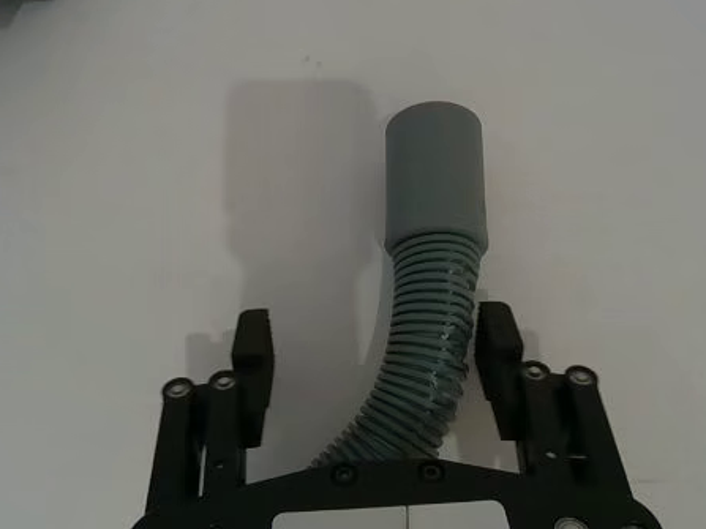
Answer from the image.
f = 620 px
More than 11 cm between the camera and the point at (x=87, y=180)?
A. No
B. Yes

B.

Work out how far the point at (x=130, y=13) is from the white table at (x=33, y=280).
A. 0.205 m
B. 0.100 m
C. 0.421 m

B.

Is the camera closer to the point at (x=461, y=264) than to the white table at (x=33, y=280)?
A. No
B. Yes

B.

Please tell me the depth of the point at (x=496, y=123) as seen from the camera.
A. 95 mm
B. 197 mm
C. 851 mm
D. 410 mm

B.

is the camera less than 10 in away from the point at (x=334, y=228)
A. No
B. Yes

B.

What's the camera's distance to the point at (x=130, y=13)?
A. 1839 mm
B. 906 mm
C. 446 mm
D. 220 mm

D.

